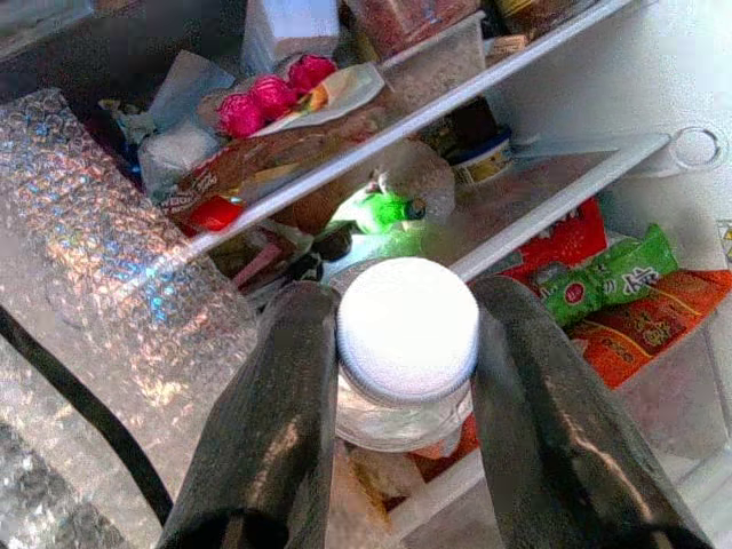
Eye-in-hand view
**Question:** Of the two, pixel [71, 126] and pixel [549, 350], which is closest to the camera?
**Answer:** Pixel [549, 350].

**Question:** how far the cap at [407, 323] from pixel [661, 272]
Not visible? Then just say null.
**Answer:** 50.8 centimeters.

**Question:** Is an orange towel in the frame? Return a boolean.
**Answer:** False

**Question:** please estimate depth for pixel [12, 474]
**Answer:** 22.7 centimeters.

